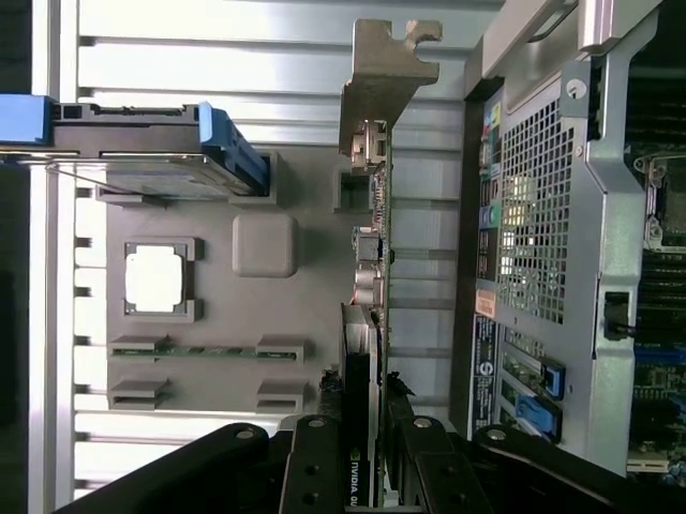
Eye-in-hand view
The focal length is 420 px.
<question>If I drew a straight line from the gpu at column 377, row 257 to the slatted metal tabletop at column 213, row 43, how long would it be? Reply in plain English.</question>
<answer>It comes to 277 mm.</answer>
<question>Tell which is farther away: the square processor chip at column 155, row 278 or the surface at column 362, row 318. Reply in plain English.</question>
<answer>The square processor chip at column 155, row 278 is further.</answer>
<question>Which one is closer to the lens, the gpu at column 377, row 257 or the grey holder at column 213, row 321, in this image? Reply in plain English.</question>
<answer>The gpu is the nearer one.</answer>
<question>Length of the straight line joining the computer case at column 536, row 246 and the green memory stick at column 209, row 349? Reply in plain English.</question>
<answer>About 242 mm apart.</answer>
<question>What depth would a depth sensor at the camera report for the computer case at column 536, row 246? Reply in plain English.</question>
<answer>225 mm, roughly.</answer>
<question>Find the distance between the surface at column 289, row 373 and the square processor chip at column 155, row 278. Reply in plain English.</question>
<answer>125 mm</answer>
